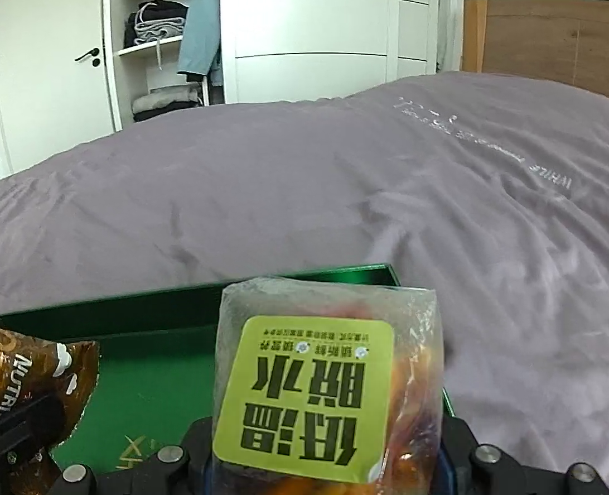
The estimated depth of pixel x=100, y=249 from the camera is 10.9 in.
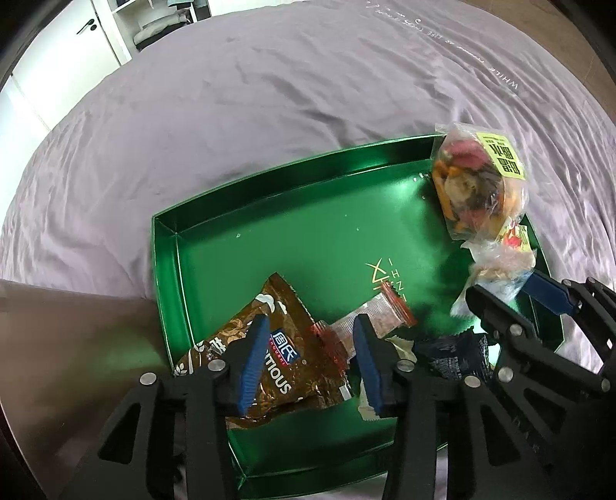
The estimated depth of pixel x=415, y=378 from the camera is 2.6 in.
